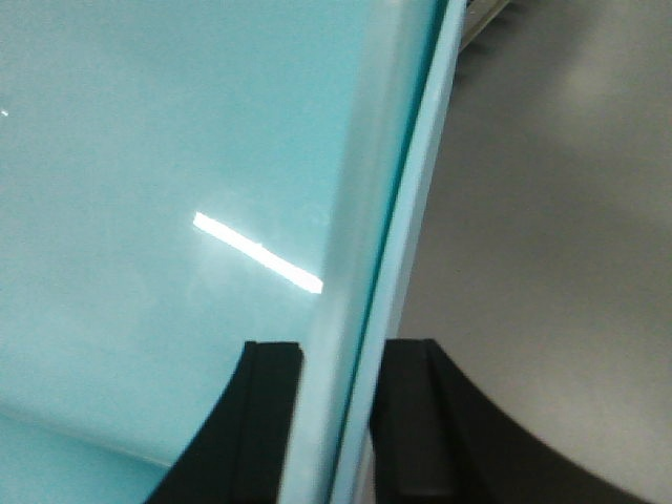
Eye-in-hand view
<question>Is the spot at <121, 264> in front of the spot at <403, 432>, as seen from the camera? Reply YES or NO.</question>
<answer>NO.</answer>
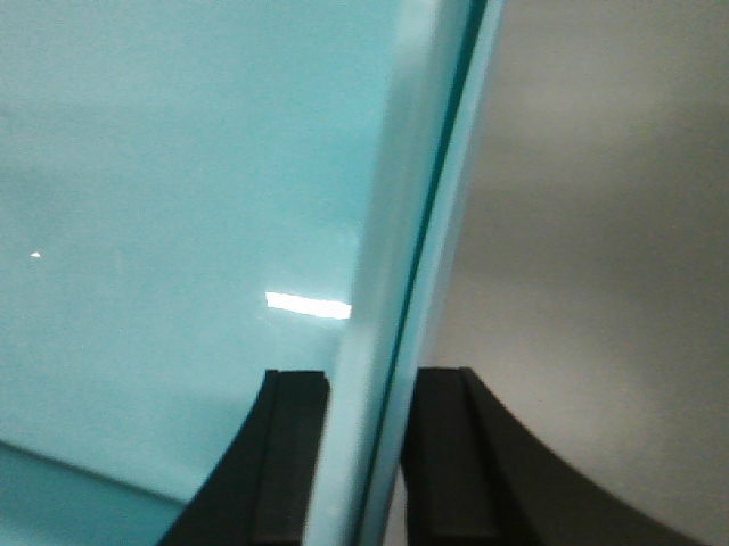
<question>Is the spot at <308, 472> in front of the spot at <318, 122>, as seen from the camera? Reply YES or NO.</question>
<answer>YES.</answer>
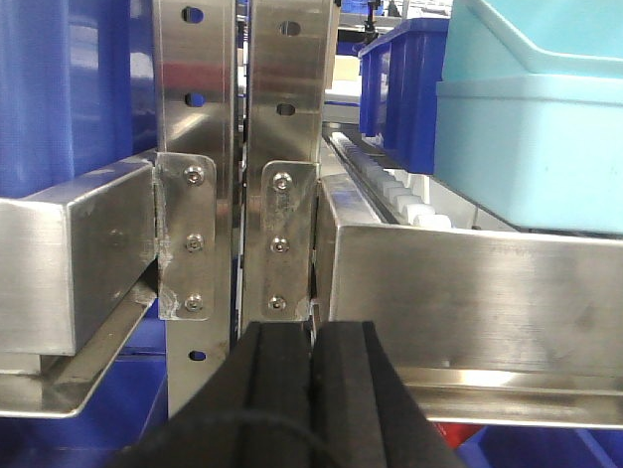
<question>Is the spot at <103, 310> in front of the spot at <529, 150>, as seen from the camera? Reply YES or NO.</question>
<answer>YES.</answer>
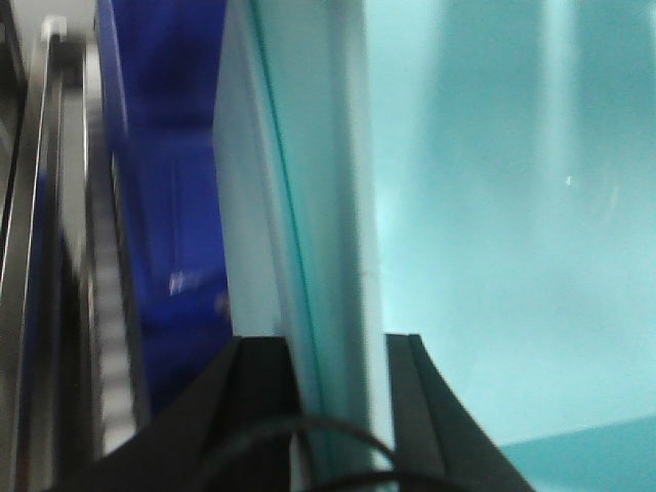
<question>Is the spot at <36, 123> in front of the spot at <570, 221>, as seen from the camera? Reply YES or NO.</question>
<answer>NO.</answer>
